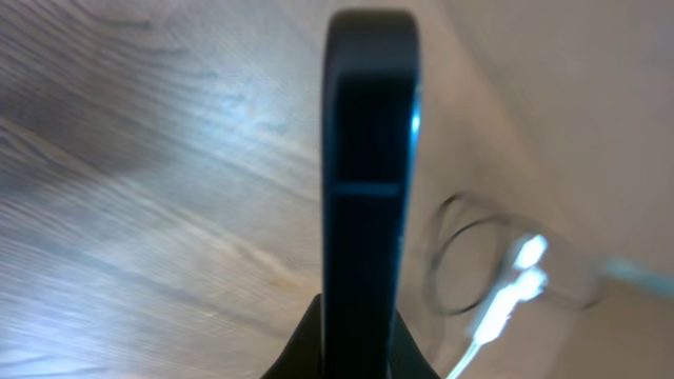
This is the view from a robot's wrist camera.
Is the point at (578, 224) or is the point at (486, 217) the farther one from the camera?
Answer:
The point at (578, 224)
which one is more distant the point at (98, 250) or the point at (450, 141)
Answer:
The point at (450, 141)
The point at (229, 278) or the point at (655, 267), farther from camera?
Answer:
The point at (655, 267)
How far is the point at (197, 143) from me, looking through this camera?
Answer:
315 millimetres
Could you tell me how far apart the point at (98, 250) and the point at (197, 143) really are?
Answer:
125 millimetres
